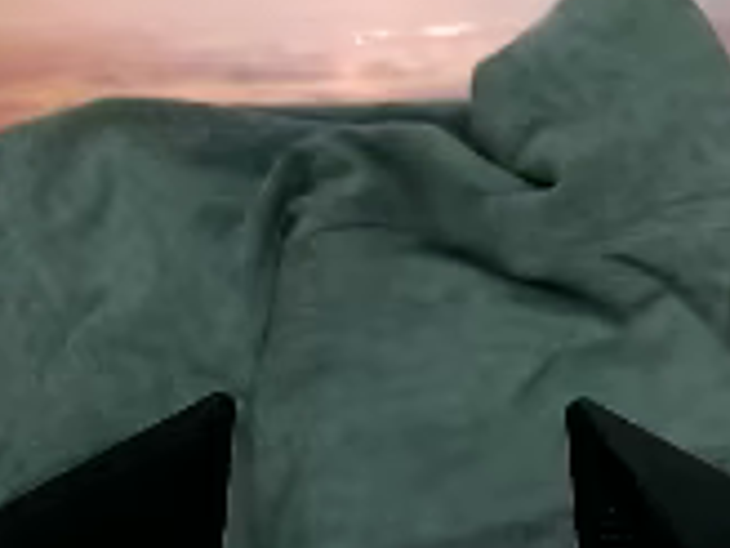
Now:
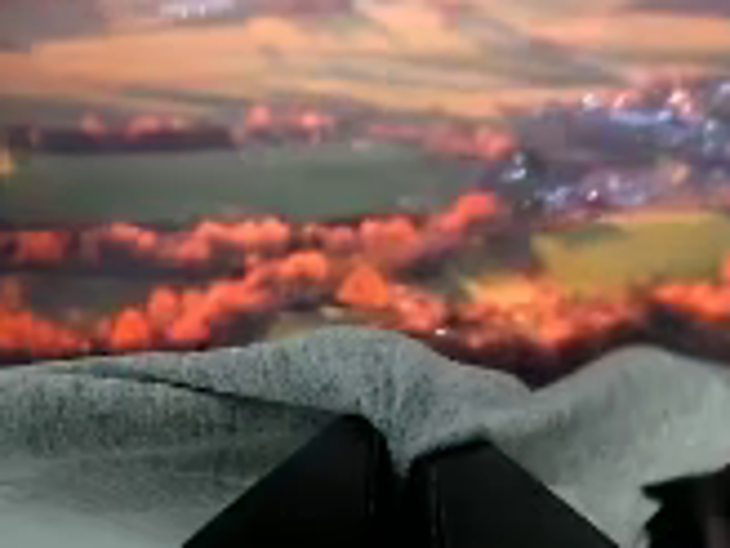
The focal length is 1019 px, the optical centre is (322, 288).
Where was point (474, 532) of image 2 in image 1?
on the gripper
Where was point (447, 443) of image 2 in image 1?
on the gripper
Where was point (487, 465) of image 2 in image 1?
on the gripper
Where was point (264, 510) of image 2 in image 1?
on the gripper
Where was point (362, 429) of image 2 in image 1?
on the gripper
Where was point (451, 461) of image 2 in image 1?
on the gripper
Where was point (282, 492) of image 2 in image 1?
on the gripper
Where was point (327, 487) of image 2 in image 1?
on the gripper
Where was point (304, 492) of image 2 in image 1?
on the gripper
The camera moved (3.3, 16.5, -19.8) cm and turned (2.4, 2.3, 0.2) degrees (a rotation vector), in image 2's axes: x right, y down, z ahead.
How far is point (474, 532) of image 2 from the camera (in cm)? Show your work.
Same point in image 1: it moves with the camera, so can't triangulate
Depth by eye ~ 12.3 cm
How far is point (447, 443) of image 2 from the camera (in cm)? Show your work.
Same point in image 1: it moves with the camera, so can't triangulate
Depth by eye ~ 14.9 cm
